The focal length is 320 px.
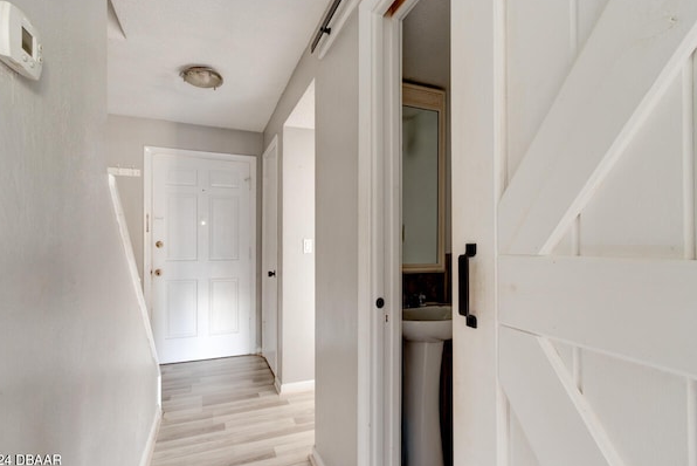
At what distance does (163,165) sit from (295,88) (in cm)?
177

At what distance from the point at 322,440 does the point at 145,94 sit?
9.43 feet

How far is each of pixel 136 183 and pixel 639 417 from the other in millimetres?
3706

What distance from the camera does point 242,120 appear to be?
3205mm

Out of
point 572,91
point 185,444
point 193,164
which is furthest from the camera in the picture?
point 193,164

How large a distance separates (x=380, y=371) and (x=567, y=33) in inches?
45.5

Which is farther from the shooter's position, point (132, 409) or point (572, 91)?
point (132, 409)

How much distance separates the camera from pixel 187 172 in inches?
129

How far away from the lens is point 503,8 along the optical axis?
627 mm

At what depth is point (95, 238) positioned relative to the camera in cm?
107

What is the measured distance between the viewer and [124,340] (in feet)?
4.61

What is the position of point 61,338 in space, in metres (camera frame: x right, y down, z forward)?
(-0.74, 0.27, 0.82)

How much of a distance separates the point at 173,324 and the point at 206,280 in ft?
1.73

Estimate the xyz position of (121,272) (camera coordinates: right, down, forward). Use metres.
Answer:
(-0.98, 0.17, 1.36)

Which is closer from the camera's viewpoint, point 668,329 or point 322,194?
point 668,329

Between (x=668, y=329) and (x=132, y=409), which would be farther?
(x=132, y=409)

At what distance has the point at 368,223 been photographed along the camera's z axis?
1257 millimetres

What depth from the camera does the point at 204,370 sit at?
308cm

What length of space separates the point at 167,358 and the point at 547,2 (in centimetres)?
380

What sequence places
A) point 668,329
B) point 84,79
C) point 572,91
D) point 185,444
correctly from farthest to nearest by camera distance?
point 185,444 → point 84,79 → point 572,91 → point 668,329

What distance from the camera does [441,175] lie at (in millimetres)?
2068

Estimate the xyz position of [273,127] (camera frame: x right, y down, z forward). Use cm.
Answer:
(-73, -102, 308)

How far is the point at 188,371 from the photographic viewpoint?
3.04 meters
